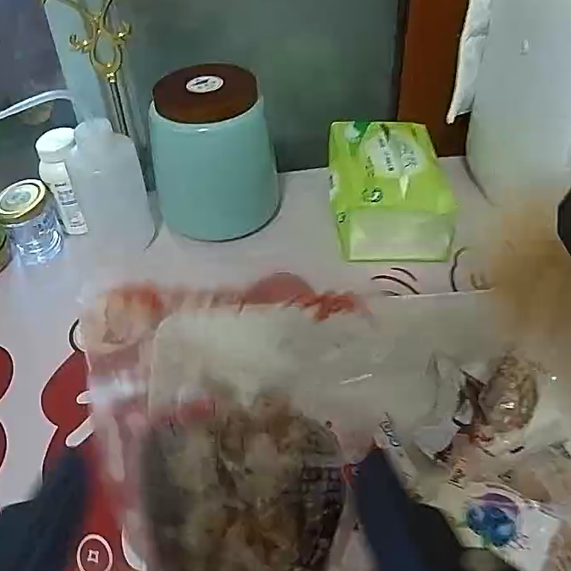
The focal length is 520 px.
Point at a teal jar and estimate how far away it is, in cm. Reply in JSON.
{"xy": [213, 159], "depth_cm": 39.9}
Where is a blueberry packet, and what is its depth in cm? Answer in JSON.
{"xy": [497, 513], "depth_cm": 23.0}
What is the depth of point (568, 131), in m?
0.301
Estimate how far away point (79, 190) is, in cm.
41.8
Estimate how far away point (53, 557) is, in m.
0.084
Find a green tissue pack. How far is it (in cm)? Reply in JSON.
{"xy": [387, 193], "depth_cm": 39.4}
